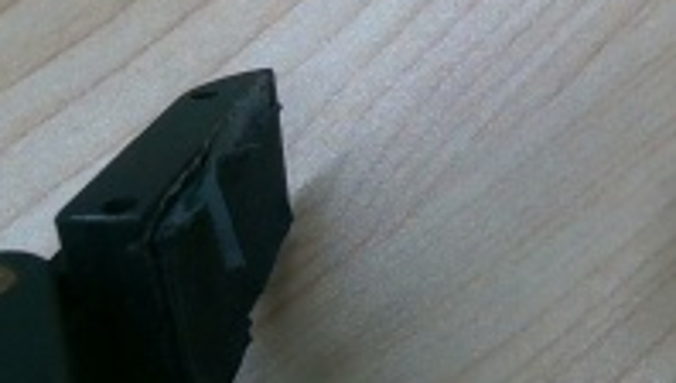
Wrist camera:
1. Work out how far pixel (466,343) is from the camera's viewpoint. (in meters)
About 0.097 m
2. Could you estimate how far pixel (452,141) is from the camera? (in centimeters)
About 10.7 cm
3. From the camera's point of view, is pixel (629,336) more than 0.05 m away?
Yes
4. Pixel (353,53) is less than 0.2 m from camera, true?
Yes
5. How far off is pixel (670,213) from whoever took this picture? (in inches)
About 3.9 in
